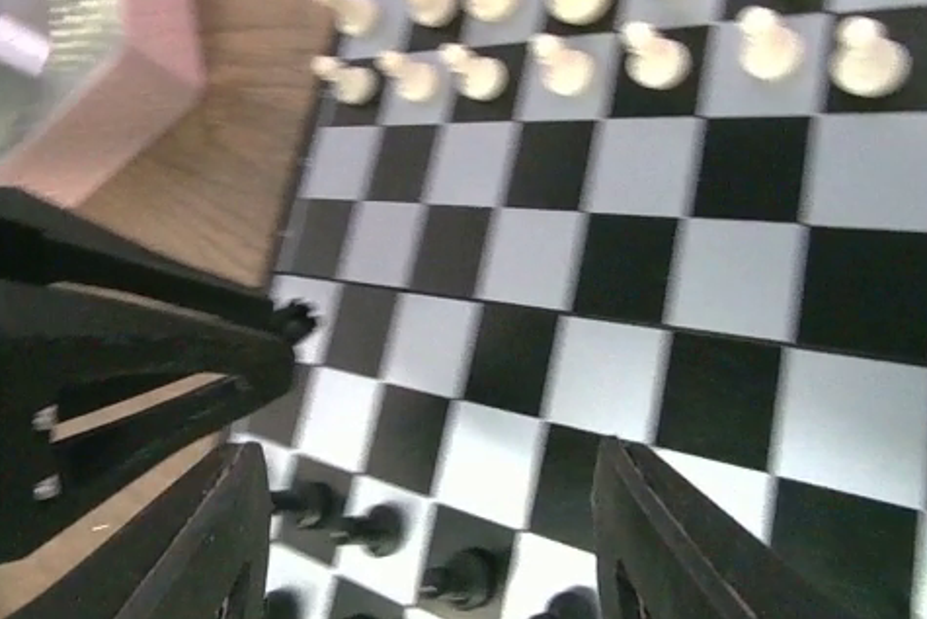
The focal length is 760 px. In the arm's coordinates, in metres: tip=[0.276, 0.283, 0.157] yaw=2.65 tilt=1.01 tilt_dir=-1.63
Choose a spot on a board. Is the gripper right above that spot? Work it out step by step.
Board: pixel (769, 282)
Going straight down, the gripper lands at: (710, 530)
Gap right in the picture ≈ 0.026 m
Gap up in the picture ≈ 0.060 m
Picture right, in the arm's axes = (cos(yaw), sin(yaw)) = (cos(2.65), sin(2.65)) = (-0.882, 0.472)
Picture up, in the arm's axes = (-sin(yaw), cos(yaw)) = (-0.472, -0.882)
Move = gap right × picture right + gap up × picture up = 0.026 × (-0.882, 0.472) + 0.060 × (-0.472, -0.882) = (-0.051, -0.041) m
New position = tip + move = (0.276, 0.283) + (-0.051, -0.041) = (0.225, 0.242) m
Distance to move = √((-0.051)² + (-0.041)²) = 0.065 m
Lined up (within 0.02 m)? 0.065 ≥ 0.02, so no
